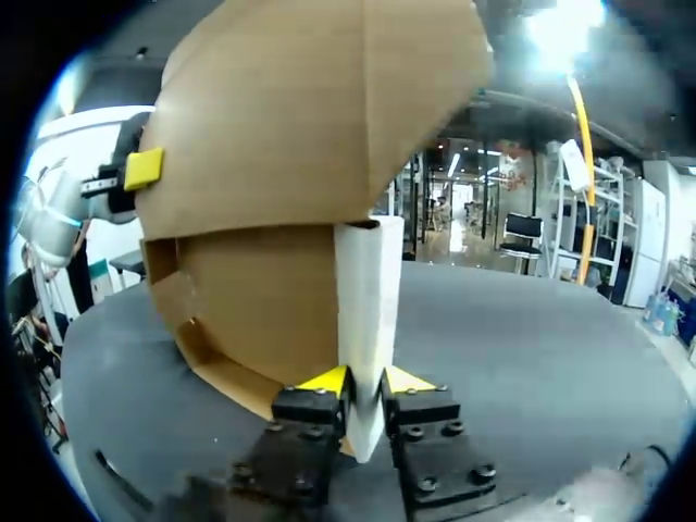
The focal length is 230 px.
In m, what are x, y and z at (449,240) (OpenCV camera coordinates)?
(1.549, -0.686, 3.879)

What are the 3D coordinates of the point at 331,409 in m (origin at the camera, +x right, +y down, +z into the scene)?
(-0.011, 0.043, 0.066)

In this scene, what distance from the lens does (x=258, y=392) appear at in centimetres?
15.7

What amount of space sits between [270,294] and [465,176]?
404.9 cm

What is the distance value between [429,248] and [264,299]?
3.895 m

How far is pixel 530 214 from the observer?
251.0cm

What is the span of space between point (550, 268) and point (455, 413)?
313.0 centimetres

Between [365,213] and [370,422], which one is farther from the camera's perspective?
[370,422]

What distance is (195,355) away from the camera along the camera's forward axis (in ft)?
0.577

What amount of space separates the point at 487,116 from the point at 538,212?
163.2 cm

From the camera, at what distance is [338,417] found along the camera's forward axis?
0.232 feet

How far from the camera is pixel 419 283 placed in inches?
16.88

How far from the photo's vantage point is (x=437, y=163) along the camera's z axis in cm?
355.0

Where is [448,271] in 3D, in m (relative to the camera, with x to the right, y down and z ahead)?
(0.196, -0.018, 0.504)

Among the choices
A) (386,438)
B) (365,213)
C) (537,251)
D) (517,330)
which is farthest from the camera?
(537,251)

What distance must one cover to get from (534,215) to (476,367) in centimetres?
333.8

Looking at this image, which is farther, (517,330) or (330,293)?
(517,330)

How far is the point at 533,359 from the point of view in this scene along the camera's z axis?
0.190 metres

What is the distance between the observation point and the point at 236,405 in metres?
0.148

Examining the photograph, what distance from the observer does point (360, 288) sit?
80 mm

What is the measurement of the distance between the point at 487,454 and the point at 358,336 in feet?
0.433

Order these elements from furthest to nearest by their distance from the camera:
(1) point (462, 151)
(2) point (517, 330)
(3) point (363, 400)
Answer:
(1) point (462, 151) > (2) point (517, 330) > (3) point (363, 400)

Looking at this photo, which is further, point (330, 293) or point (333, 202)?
point (330, 293)
